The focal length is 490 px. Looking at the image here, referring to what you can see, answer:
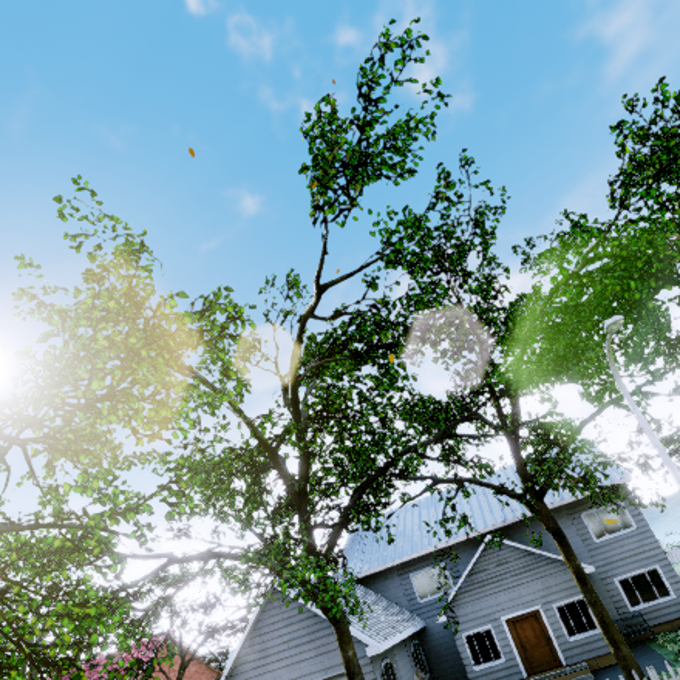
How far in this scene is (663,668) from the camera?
53.2 feet

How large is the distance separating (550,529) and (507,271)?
31.3 feet

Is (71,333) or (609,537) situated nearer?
(71,333)

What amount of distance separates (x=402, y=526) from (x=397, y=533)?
709 millimetres

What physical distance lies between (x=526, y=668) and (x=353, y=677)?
1056cm

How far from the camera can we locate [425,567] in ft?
82.0

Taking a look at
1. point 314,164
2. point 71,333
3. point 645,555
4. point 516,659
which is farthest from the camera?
point 645,555

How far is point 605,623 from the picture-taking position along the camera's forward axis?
15331 mm

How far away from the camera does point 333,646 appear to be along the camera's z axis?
58.3ft

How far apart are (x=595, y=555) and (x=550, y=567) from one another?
3.71 metres

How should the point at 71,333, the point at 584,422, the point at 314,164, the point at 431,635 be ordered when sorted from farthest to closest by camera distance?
the point at 431,635 → the point at 584,422 → the point at 314,164 → the point at 71,333

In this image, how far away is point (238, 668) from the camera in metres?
18.6

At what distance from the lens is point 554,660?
19368mm

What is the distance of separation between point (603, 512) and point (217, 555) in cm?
1878

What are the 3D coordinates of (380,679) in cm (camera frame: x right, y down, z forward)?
(147, 1210, 1720)

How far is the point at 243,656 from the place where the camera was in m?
18.7

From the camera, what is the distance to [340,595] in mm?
10653

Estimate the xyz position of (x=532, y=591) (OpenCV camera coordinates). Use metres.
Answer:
(8.15, 10.66, 20.49)

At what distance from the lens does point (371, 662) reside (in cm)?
1713

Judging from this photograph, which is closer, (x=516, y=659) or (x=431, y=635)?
(x=516, y=659)

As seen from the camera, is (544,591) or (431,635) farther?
(431,635)

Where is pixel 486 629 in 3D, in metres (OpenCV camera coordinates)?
(6.21, 12.34, 20.55)

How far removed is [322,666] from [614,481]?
15.6 meters
